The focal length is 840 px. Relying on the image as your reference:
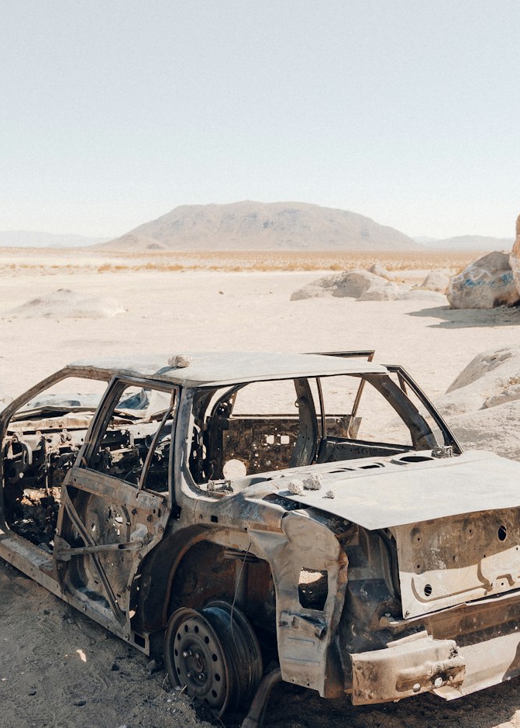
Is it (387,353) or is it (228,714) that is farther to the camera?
(387,353)

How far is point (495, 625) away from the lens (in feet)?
12.4

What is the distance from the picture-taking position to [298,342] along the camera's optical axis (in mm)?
18803

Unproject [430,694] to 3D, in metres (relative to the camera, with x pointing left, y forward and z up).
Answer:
(-0.81, 4.17, -1.58)

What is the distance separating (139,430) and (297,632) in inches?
115

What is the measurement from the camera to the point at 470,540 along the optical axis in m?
3.66

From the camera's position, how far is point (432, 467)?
433 centimetres

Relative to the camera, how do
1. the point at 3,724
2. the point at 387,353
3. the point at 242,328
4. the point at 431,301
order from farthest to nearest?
1. the point at 431,301
2. the point at 242,328
3. the point at 387,353
4. the point at 3,724

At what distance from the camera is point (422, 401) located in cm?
489

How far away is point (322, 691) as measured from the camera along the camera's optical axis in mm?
3339

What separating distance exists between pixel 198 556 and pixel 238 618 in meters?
0.49

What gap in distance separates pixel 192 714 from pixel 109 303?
2189 centimetres

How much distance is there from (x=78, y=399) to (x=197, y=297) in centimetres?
2486

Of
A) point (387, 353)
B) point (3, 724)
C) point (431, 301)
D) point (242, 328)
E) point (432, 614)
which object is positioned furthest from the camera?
point (431, 301)

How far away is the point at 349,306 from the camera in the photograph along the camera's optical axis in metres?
25.2

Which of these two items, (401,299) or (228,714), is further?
(401,299)

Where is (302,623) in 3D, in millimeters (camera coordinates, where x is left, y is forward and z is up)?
(-167, 3419, -1035)

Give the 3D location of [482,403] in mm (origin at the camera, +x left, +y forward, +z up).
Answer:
(-2537, 9798, -445)

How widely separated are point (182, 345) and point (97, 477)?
546 inches

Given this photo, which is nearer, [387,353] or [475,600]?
[475,600]

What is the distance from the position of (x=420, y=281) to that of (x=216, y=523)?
42668 mm

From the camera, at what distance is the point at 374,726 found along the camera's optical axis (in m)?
4.02

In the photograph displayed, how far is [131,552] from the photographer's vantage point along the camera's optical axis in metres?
4.34
